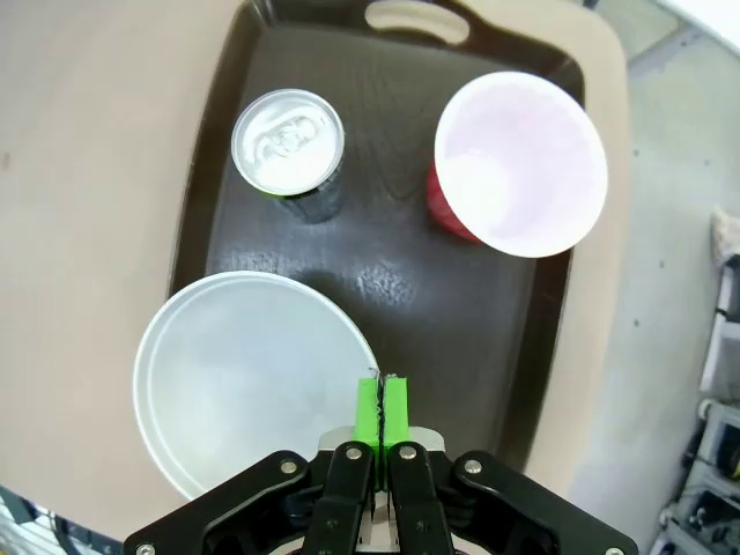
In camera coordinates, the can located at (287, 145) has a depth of seven inches.
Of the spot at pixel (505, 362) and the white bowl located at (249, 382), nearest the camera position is the white bowl located at (249, 382).
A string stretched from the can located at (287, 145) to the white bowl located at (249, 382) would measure four inches.
